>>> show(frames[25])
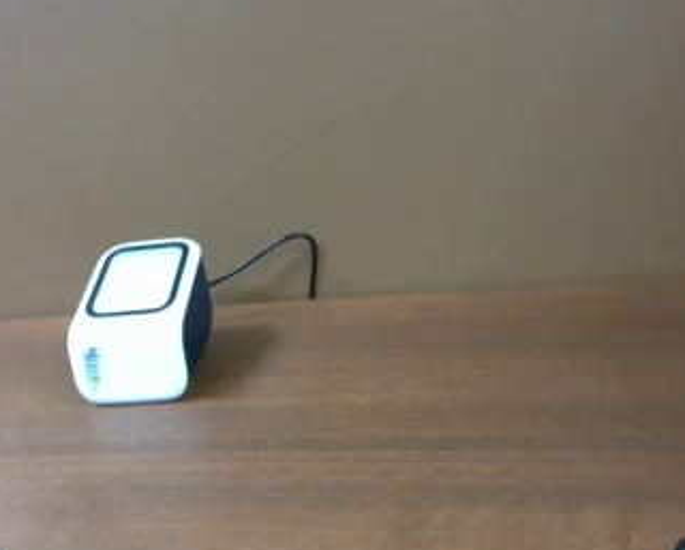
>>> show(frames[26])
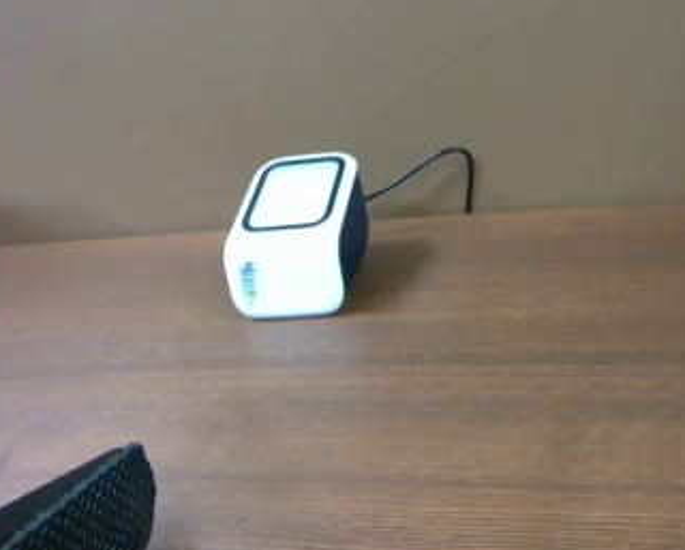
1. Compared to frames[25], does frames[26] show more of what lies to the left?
yes
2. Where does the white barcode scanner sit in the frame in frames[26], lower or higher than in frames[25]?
higher
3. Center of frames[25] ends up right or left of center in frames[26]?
right
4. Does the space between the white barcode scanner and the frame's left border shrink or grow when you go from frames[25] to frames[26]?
grow
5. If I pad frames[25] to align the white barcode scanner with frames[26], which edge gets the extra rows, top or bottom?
bottom
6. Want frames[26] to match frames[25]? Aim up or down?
up
